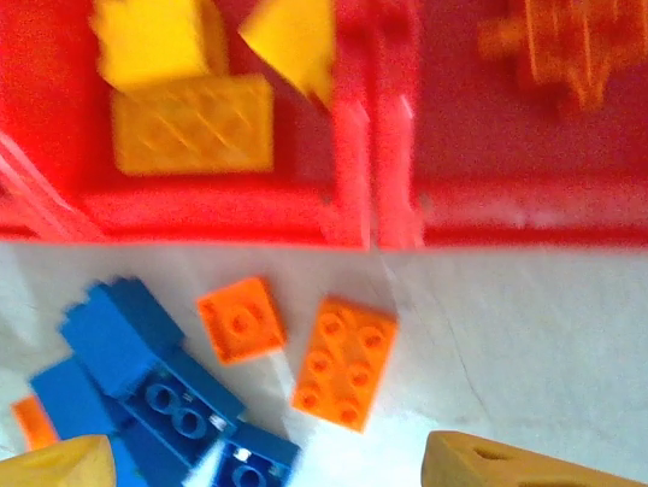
In standard image coordinates, is the x value of the yellow brick at pixel (159, 35) less than half the image width?
Yes
Suppose the yellow brick at pixel (159, 35) is pushed on its left side, camera view. Does it slide toward the orange brick at pixel (28, 411)?
No
Which side should I shove the orange brick at pixel (28, 411) from, left or right, so it slides out of the frame across the closer side edge?
Right
